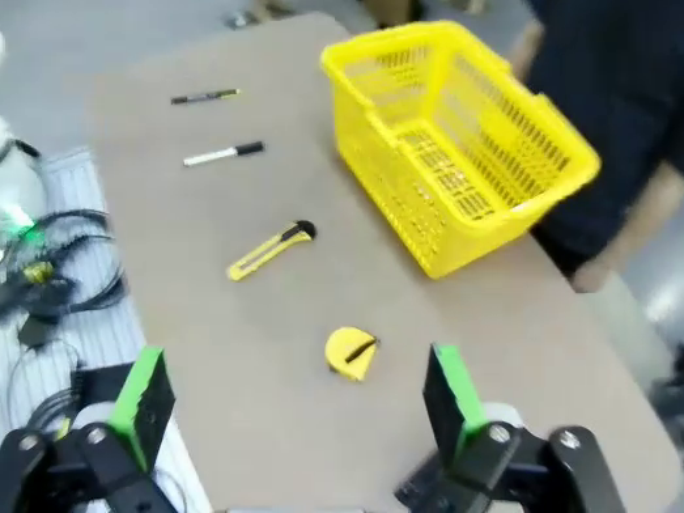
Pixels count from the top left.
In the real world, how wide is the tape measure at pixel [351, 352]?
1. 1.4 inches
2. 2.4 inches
2
